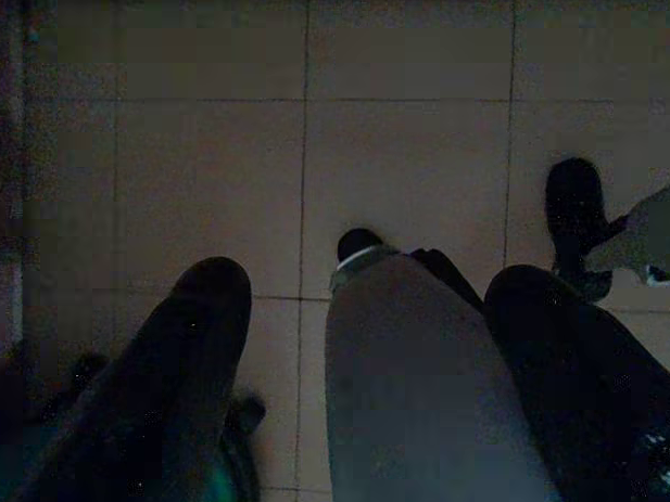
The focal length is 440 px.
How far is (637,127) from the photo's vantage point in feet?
1.84

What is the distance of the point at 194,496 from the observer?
7.0 cm

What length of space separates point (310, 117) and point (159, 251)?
0.29 metres

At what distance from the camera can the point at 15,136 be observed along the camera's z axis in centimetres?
61.9

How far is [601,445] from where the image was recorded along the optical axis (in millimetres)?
63

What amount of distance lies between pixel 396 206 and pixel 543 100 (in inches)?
9.30

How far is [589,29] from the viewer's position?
0.56 metres

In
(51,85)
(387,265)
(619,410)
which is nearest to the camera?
(619,410)

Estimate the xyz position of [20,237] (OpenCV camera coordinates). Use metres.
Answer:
(-0.453, -0.019, 0.630)

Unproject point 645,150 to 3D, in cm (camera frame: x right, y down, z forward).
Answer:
(40.6, -13.2, 56.4)

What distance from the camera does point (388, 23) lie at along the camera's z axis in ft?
1.90

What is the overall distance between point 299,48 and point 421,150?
216 mm

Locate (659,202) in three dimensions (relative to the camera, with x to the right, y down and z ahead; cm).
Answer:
(26.8, -4.0, 35.5)

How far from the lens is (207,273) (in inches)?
3.50

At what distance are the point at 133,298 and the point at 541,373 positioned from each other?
2.171ft

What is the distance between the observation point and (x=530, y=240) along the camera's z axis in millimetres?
590

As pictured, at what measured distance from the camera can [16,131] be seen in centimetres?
62.2

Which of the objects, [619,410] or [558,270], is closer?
[619,410]

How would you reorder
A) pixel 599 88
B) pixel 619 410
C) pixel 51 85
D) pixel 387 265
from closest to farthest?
1. pixel 619 410
2. pixel 387 265
3. pixel 599 88
4. pixel 51 85

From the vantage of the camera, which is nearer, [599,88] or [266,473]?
[599,88]

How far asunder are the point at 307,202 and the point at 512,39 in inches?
13.51

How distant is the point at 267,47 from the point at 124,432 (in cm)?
62.2

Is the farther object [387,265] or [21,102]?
[21,102]
